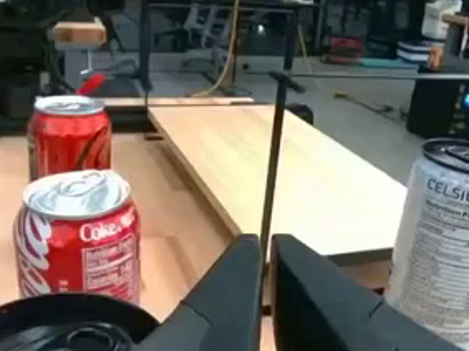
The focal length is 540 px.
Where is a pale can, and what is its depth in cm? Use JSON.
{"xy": [468, 176], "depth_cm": 26.0}
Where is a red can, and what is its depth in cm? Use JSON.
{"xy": [78, 217], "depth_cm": 25.7}
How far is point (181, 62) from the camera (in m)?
4.70
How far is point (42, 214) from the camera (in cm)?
25.6
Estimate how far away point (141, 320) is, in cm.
23.8
